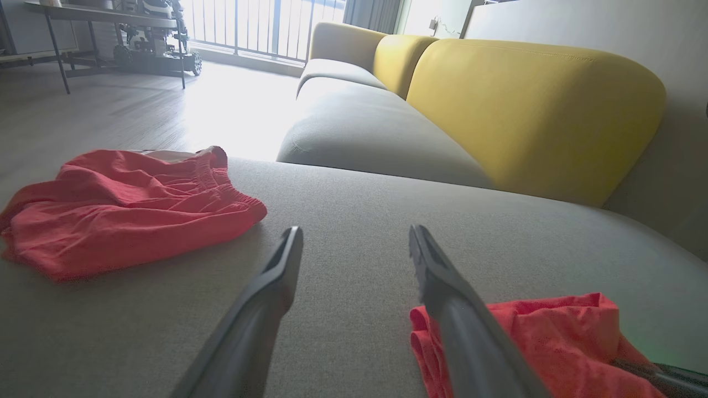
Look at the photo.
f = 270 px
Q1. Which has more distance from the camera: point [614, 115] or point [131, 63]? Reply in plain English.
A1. The farther one is point [131, 63].

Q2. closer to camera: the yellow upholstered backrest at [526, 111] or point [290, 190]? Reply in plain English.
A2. Pretty sure it's point [290, 190].

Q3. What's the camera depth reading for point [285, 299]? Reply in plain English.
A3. About 8.2 cm from the camera.

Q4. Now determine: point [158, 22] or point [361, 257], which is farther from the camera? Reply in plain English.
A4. Point [158, 22] sits farther back.

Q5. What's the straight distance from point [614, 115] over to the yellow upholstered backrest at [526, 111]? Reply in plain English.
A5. Close to 18.1 cm.

